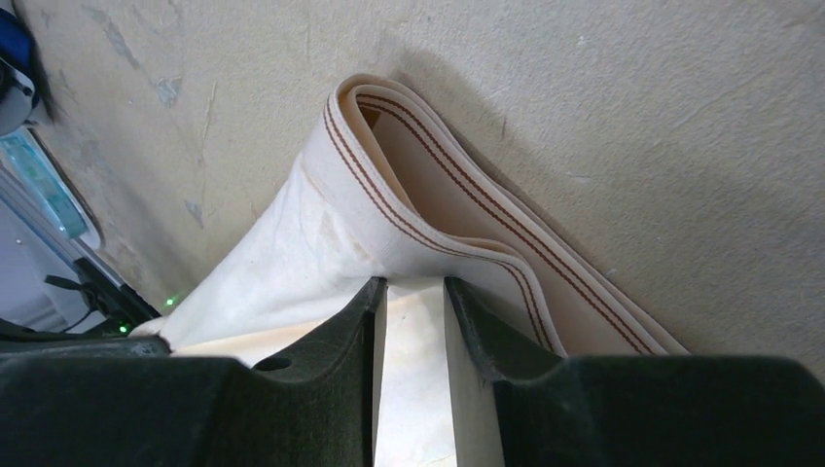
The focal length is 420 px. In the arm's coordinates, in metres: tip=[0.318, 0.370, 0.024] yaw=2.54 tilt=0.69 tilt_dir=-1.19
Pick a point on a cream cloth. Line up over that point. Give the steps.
Cream cloth: pixel (387, 208)
Going straight down, the gripper lands at: (415, 283)
Gap right in the picture ≈ 0.000 m
Gap up in the picture ≈ 0.035 m
Picture right, in the arm's axes = (cos(yaw), sin(yaw)) = (cos(2.54), sin(2.54)) = (-0.824, 0.566)
Picture up, in the arm's axes = (-sin(yaw), cos(yaw)) = (-0.566, -0.824)
Move = gap right * picture right + gap up * picture up = 0.000 * (-0.824, 0.566) + 0.035 * (-0.566, -0.824) = (-0.020, -0.029) m
New position = tip + move = (0.318, 0.370) + (-0.020, -0.029) = (0.298, 0.341) m
Length of the move = sqrt((-0.020)^2 + (-0.029)^2) = 0.035 m
Lined up before moving (within 0.02 m)? 0.035 >= 0.02, so no
